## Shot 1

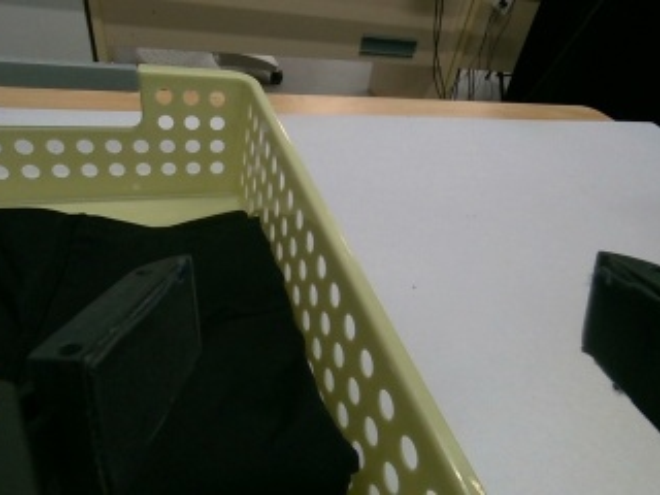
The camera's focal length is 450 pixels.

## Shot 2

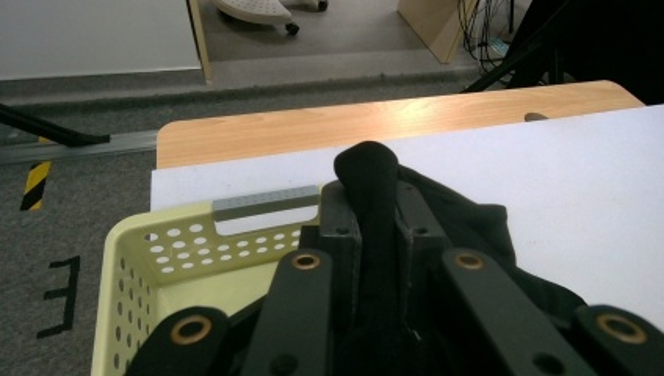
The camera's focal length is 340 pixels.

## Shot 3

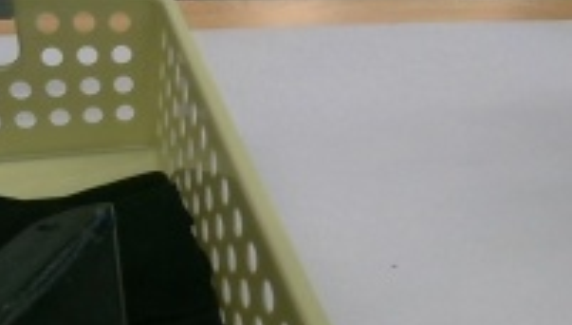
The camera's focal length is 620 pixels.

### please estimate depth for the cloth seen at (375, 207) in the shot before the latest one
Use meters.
0.094 m

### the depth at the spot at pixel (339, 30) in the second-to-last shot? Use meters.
1.781 m

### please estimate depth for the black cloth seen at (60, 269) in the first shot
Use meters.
0.208 m

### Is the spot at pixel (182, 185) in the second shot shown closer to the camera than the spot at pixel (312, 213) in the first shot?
no

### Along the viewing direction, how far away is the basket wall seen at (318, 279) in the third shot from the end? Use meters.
0.178 m

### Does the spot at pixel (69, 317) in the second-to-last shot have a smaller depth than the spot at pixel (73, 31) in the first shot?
yes

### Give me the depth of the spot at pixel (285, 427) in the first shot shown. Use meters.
0.156 m

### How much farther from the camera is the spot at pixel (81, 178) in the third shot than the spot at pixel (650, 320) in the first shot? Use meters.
0.223 m

